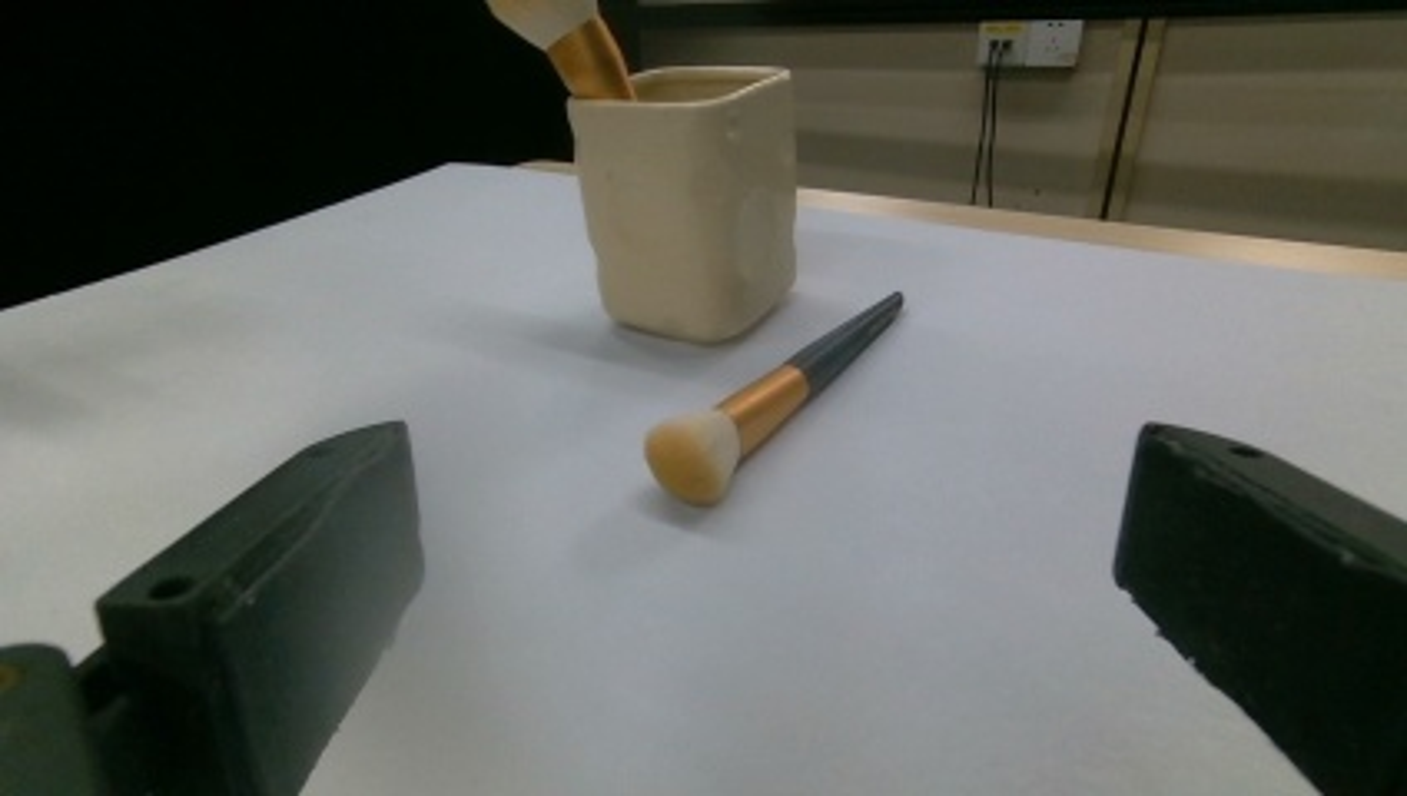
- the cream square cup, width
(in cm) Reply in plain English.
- Probably around 9.5 cm.
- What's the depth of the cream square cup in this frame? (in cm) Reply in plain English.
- Estimated at 29.2 cm.
